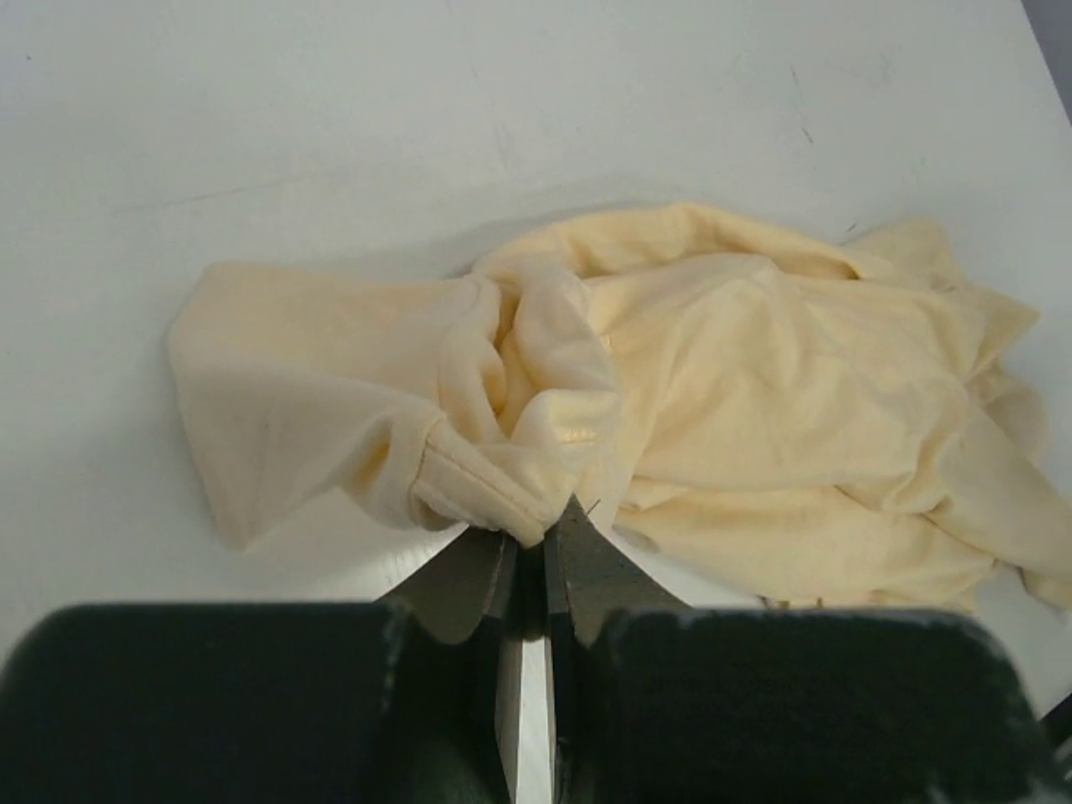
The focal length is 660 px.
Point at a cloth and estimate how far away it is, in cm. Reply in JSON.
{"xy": [783, 406], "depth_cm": 30.7}
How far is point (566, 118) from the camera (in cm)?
36.3
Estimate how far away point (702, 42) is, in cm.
40.9
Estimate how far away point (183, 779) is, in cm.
2.9
